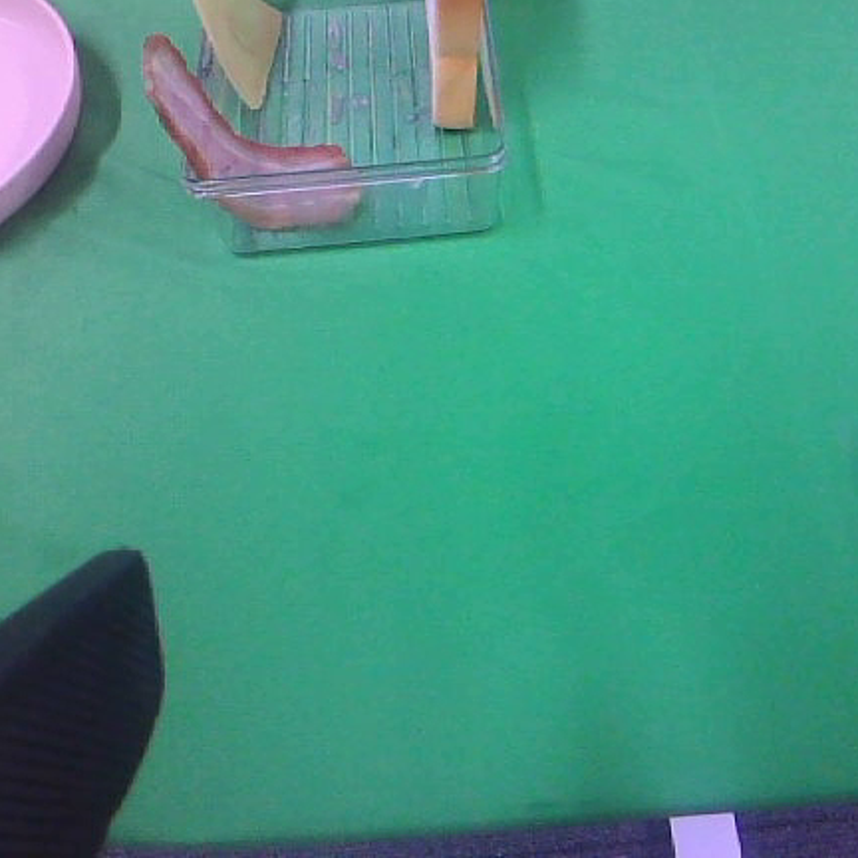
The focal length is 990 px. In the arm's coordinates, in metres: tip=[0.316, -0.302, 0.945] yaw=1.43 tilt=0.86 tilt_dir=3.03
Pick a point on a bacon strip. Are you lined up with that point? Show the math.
Bacon strip: at (215, 151)
Where the gripper would land if lowered vertically: (511, 780)
Offset right in the image ≈ -0.121 m
Offset up in the image ≈ 0.241 m
Image right, in the arm's axes = (cos(yaw), sin(yaw)) = (cos(1.43), sin(1.43)) = (0.140, 0.990)
Image up, in the arm's axes = (-sin(yaw), cos(yaw)) = (-0.990, 0.140)
Move = offset right · image right + offset up · image up = -0.121 · (0.140, 0.990) + 0.241 · (-0.990, 0.140) = (-0.256, -0.086) m
Target = tip + move = (0.316, -0.302) + (-0.256, -0.086) = (0.060, -0.388) m
Length of the move = √((-0.256)² + (-0.086)²) = 0.270 m
Lined up (within 0.02 m)? 0.270 ≥ 0.02, so no
